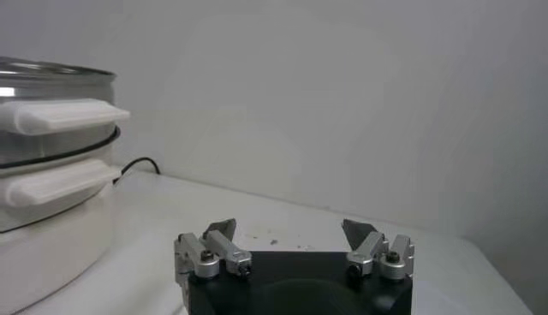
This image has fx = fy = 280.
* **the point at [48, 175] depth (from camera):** 0.237 meters.
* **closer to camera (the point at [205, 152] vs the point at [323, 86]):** The point at [323, 86].
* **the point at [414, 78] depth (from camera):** 0.463 meters.
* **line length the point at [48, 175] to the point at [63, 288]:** 0.145 meters.
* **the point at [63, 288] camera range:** 0.300 meters.
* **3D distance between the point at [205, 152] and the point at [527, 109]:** 0.571 meters.
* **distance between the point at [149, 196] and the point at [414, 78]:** 0.514 meters.
